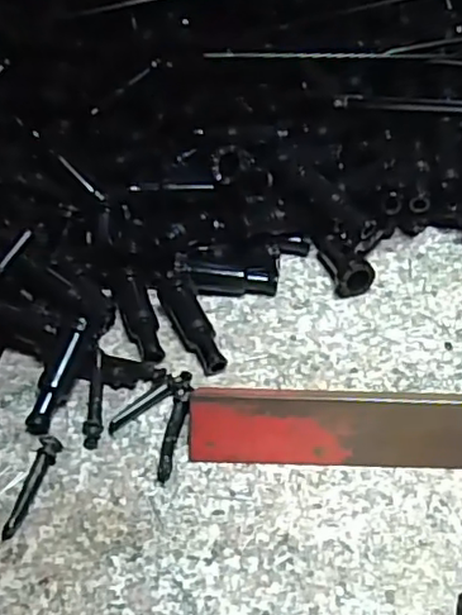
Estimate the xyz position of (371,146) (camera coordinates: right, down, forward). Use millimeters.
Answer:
(95, -108, 494)

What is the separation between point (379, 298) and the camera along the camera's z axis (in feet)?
1.510

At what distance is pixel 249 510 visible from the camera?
354 mm

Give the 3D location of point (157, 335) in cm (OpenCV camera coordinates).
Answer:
(-4.5, 1.8, 44.2)

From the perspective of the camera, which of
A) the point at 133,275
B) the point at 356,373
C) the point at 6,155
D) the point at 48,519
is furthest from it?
the point at 6,155

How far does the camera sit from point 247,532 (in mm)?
345

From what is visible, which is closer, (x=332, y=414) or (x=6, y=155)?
(x=332, y=414)

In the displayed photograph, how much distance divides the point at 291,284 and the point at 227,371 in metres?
0.086

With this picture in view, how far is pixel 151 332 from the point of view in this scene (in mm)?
433

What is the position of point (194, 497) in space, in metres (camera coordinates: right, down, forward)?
(-0.019, 0.099, 0.361)

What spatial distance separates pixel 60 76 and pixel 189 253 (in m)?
0.197

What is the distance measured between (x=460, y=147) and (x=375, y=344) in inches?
5.85

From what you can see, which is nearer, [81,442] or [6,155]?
[81,442]

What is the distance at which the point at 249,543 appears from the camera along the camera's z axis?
0.340m

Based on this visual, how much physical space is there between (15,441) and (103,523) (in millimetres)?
76

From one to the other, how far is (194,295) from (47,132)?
0.178 meters

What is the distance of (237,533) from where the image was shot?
1.131 feet

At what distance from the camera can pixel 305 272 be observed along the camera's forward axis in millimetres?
481

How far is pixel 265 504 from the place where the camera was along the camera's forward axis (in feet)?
1.168

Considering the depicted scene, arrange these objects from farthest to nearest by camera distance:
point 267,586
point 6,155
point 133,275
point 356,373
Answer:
point 6,155, point 133,275, point 356,373, point 267,586

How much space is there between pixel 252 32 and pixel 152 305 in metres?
0.244

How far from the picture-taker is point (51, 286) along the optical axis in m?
0.452

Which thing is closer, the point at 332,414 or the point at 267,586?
the point at 267,586
